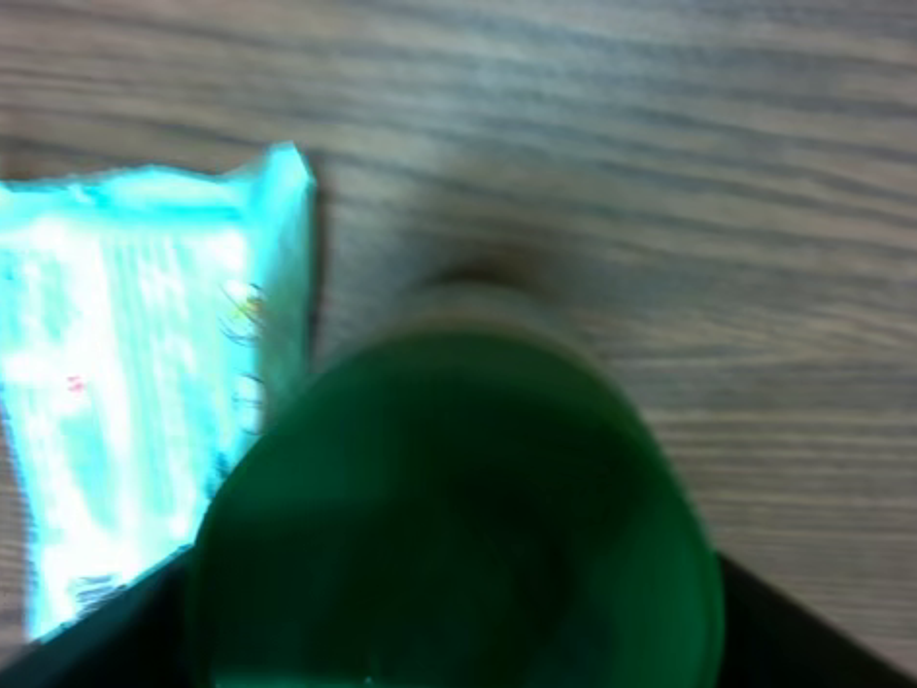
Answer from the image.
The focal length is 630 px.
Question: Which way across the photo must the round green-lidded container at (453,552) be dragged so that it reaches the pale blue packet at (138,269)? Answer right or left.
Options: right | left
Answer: left

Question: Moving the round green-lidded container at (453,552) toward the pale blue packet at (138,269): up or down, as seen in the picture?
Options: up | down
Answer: up

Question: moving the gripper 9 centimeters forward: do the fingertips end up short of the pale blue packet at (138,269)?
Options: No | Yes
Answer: No

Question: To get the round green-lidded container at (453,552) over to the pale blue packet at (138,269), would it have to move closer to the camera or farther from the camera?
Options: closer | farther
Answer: farther

